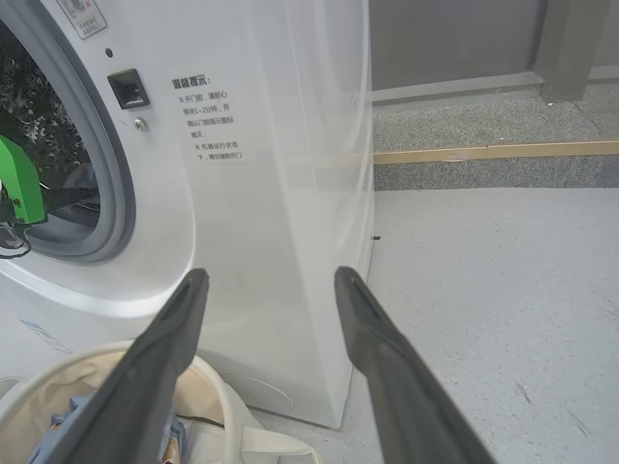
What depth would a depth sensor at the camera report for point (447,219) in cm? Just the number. 78.7
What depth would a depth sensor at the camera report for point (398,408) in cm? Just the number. 6.5
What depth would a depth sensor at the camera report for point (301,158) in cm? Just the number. 21.1
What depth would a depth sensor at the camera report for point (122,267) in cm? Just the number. 33.5
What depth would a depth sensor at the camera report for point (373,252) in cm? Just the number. 73.1
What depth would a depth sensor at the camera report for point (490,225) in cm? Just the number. 75.2
